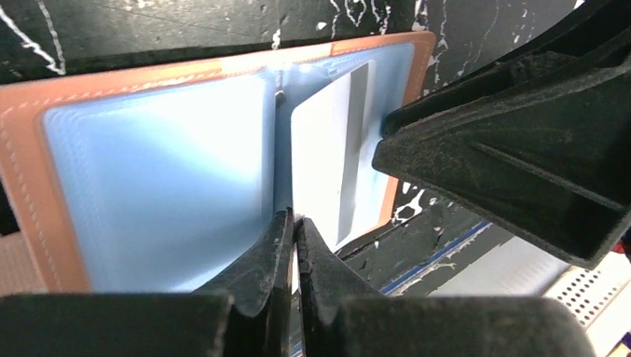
Prompt: Which has the larger distance to the camera, point column 320, row 267 or the pale card at column 323, row 164?
Response: The pale card at column 323, row 164 is more distant.

Prompt: How far from the camera would you say point column 303, row 93 is in cm?
Response: Close to 14.2 centimetres.

Prompt: which is nearer, point column 26, row 255 or point column 343, row 72
Response: Point column 26, row 255, by the look of it.

Prompt: Checking: how far is the pale card at column 323, row 164 from point column 303, row 93 in cm?
Response: About 3.3 centimetres apart.

Prompt: Estimate the camera's range to point column 174, row 228. Measure in cm.
Response: That's 13.7 centimetres.

Prompt: hey which is further back, point column 410, row 55 or point column 14, row 157
Response: I think point column 410, row 55.

